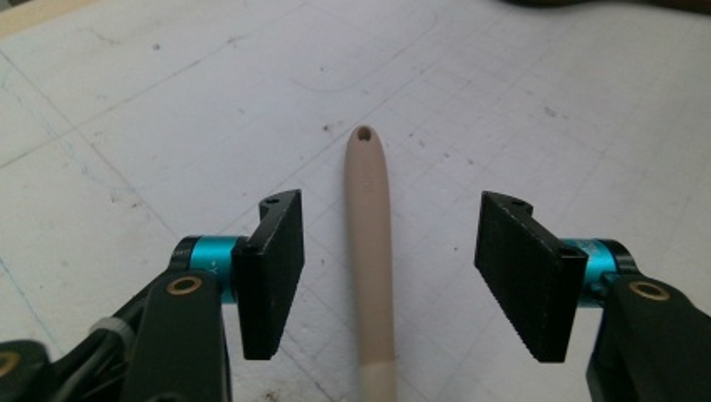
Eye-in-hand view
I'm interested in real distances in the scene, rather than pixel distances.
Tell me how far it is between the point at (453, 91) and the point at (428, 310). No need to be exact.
0.15 metres
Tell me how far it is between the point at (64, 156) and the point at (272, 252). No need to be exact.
0.21 metres
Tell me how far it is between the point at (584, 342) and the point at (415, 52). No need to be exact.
0.21 metres
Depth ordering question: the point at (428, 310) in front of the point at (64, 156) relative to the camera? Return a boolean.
true
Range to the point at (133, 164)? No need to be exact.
0.21 metres
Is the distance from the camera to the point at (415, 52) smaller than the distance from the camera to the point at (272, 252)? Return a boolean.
false
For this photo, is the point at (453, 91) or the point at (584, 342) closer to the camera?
the point at (584, 342)
